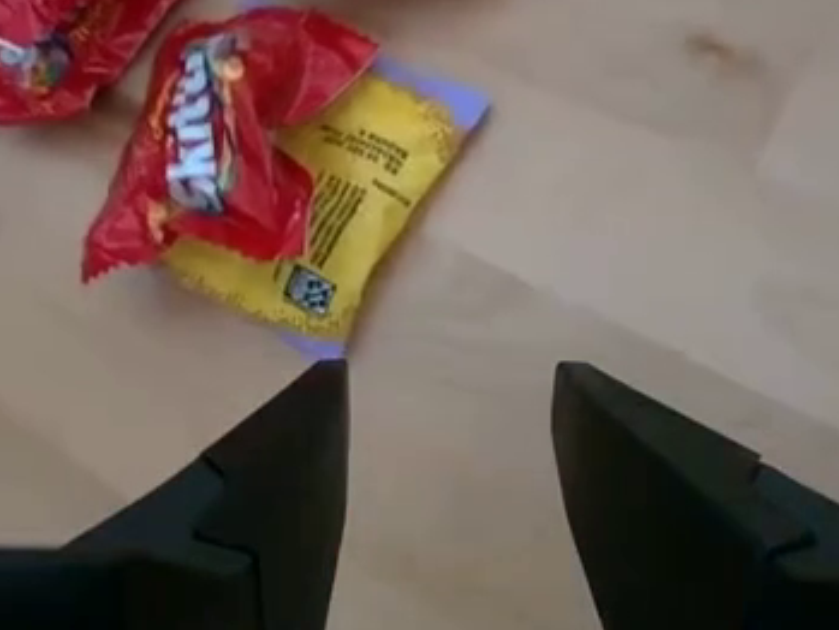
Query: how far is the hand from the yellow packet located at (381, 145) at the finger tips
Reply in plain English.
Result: Approximately 0.09 m.
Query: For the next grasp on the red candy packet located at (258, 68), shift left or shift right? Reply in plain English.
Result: I'm going with left.
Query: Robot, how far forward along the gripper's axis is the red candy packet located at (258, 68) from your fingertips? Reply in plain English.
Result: Around 0.09 m to go.
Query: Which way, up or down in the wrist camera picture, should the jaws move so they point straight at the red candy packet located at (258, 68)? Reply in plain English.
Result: Go up.
